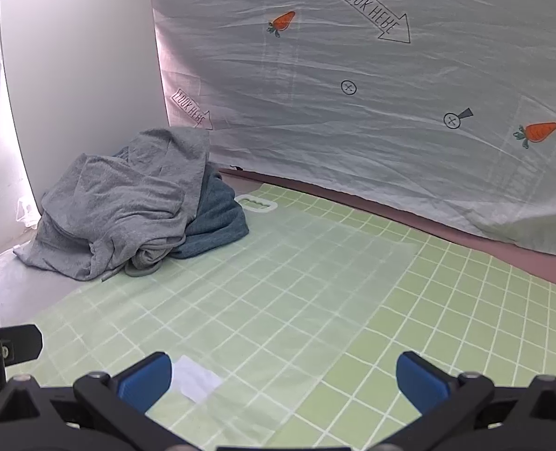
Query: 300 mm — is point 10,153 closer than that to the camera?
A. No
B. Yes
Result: A. No
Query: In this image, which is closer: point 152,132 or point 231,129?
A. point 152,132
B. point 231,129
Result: A. point 152,132
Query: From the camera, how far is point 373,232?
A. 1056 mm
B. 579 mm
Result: B. 579 mm
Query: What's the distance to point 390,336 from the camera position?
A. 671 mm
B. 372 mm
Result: B. 372 mm
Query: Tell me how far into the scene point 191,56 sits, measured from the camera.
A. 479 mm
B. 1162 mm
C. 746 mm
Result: C. 746 mm
